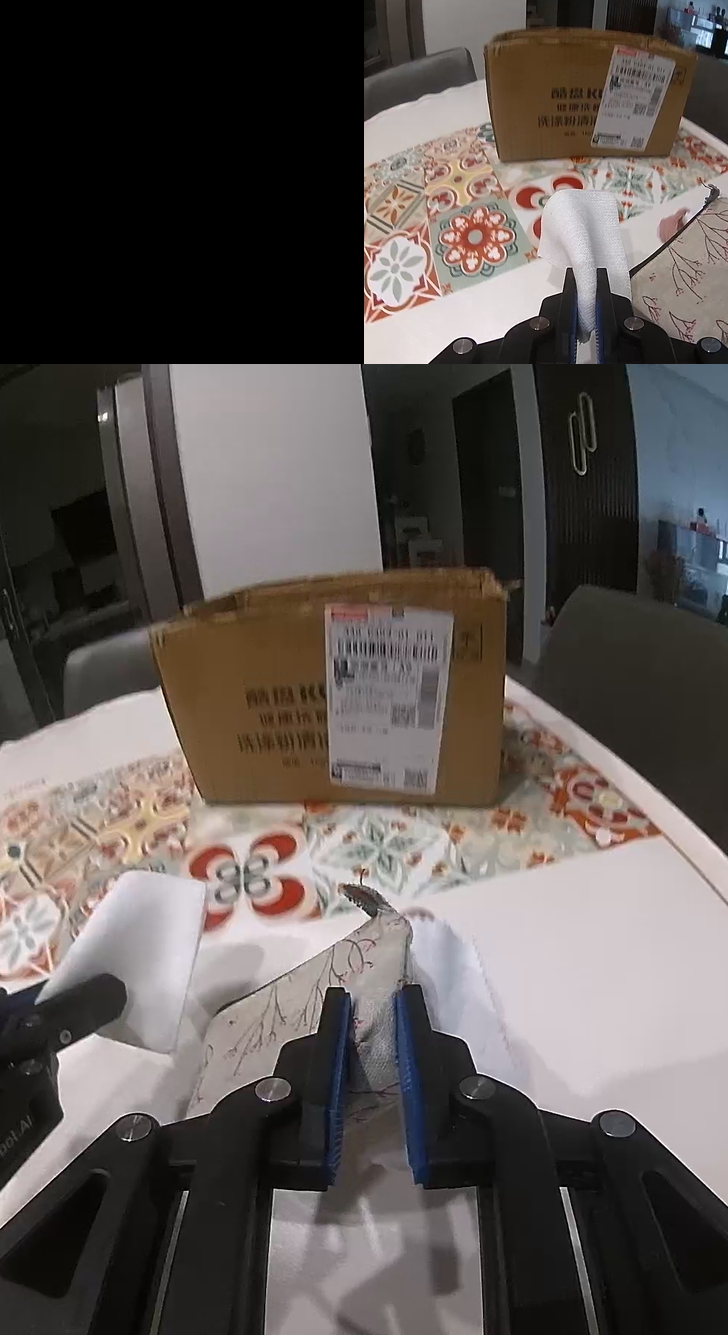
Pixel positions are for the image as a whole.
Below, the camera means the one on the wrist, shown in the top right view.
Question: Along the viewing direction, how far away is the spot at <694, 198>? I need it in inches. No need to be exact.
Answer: 10in

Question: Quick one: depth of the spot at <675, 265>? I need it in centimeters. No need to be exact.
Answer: 13cm

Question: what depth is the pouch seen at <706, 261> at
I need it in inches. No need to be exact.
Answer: 5in

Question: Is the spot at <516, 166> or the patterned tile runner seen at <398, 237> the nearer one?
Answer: The patterned tile runner seen at <398, 237>

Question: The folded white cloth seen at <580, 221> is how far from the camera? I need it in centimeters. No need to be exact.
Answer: 13cm

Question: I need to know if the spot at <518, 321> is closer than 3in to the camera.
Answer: No

